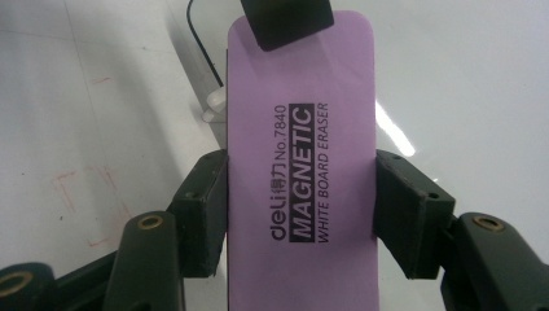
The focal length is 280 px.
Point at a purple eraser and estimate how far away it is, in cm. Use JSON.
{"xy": [302, 101], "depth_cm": 8.7}
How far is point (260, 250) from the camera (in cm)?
8.8
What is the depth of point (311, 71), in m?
0.087
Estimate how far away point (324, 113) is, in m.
0.087
